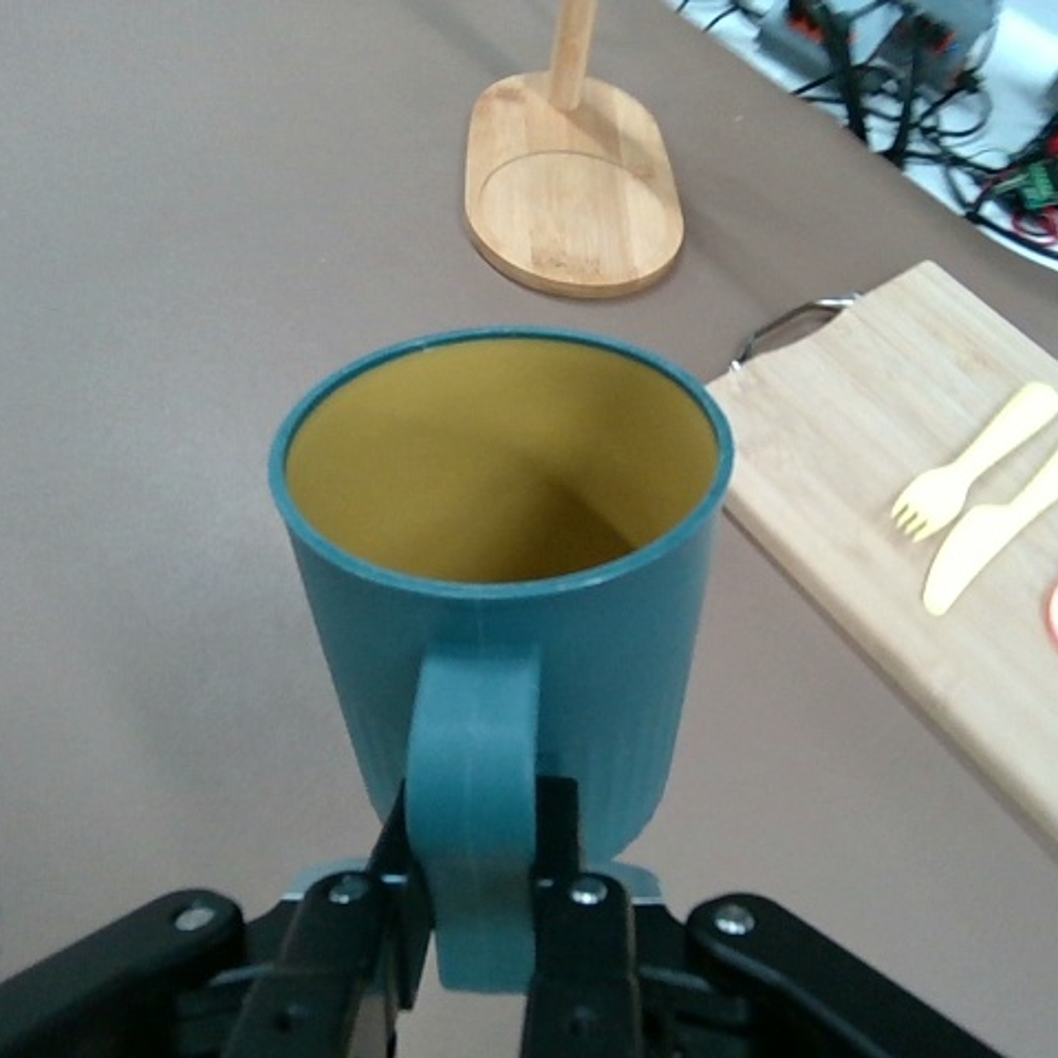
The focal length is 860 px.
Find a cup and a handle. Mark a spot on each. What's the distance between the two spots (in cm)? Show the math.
Cup: pixel (501, 494), depth ≈ 19.9 cm
Handle: pixel (574, 71), depth ≈ 56.3 cm
Gap in the image plane ≈ 30.1 cm
Depth gap = 56.3 - 19.9 = 36.4 cm
Straight-line distance = √(gap in the image plane² + depth gap²) = √(30.1² + 36.4²) = 47.2 cm
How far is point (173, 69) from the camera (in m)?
0.573
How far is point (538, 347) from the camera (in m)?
0.177
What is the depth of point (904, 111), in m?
0.642
